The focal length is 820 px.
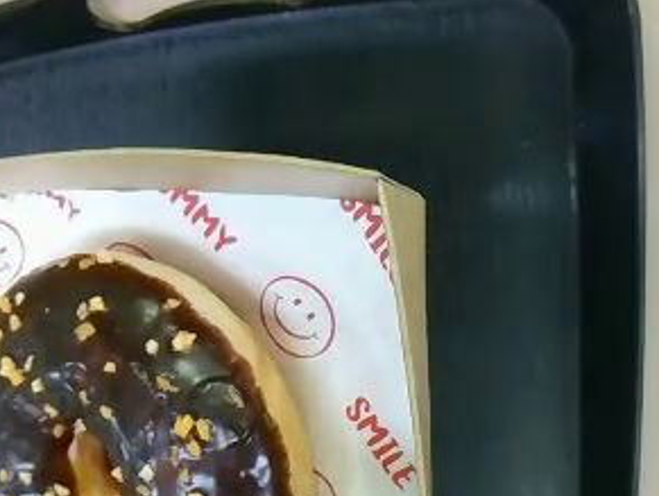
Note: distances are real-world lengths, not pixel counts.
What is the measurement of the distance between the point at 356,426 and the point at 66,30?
205 millimetres

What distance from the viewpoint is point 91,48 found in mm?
297

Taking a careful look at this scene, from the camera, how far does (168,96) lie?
0.972 feet

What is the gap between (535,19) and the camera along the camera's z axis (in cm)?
27.0

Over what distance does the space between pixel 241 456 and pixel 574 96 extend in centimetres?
19.0

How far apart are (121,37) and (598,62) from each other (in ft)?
0.555

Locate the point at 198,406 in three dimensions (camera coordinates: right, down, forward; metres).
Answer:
(-0.023, 0.027, 0.139)

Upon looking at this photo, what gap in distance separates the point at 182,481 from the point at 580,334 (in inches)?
7.56

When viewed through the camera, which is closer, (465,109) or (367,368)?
(367,368)

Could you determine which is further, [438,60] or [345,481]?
[438,60]

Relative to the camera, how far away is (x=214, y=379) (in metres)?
0.139

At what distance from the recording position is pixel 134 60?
11.62 inches

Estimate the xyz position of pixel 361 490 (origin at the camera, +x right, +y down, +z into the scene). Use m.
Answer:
(0.006, 0.047, 0.156)

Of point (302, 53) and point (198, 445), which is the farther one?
point (302, 53)

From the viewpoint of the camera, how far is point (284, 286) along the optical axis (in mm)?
153

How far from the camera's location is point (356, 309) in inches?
5.88

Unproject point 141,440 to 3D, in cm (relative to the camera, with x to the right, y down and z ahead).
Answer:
(-3.4, 3.3, 14.1)

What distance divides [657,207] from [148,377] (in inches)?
8.15

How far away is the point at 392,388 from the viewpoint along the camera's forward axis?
0.491 feet

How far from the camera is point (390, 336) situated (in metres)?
0.148
